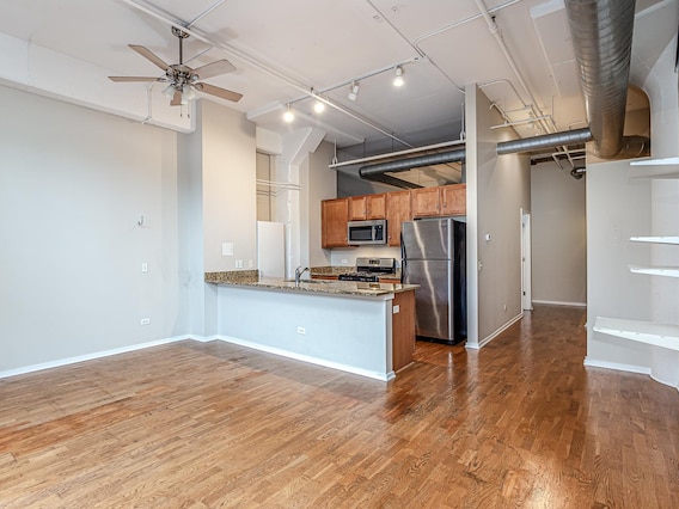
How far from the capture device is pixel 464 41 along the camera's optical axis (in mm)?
3797

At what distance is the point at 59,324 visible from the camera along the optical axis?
4.09m

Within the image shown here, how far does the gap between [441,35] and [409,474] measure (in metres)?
3.81

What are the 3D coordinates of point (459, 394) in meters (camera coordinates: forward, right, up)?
(3.38, 1.08, -1.27)

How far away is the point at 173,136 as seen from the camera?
5.20 meters

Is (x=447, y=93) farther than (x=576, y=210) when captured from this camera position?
No

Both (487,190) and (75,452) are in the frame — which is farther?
(487,190)

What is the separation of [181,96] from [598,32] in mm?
3454

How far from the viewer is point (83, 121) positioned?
427cm

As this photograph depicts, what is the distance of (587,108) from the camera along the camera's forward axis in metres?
3.55

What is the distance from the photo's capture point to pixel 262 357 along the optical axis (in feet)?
14.6

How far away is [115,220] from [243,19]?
9.53 ft

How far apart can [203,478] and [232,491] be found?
231 millimetres

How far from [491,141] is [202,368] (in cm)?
498

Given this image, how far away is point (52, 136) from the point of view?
4.03 m

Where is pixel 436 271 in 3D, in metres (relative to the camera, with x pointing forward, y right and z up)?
(5.19, 1.35, -0.24)

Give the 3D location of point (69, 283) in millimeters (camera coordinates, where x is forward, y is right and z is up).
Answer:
(4175, -3165, -343)

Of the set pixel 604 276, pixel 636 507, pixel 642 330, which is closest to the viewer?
pixel 636 507

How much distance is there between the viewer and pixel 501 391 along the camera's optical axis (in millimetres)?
3481

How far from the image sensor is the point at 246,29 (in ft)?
11.5

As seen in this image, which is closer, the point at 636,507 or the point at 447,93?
the point at 636,507

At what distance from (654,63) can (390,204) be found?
11.9ft

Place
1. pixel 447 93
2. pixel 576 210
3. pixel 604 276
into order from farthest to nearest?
pixel 576 210 > pixel 447 93 > pixel 604 276
